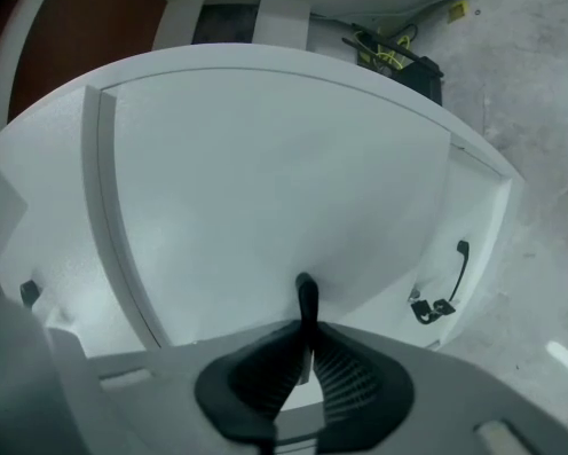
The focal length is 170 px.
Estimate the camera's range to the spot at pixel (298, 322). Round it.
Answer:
It's roughly 10 centimeters from the lens.
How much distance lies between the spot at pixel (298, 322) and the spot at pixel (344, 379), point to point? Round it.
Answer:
approx 4 centimeters
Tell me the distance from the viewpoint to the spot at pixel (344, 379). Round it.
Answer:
The camera is 7 centimeters from the spot at pixel (344, 379).
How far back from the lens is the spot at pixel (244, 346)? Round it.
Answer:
Around 7 centimeters.
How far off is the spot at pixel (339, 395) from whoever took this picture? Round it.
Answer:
Close to 7 centimeters.
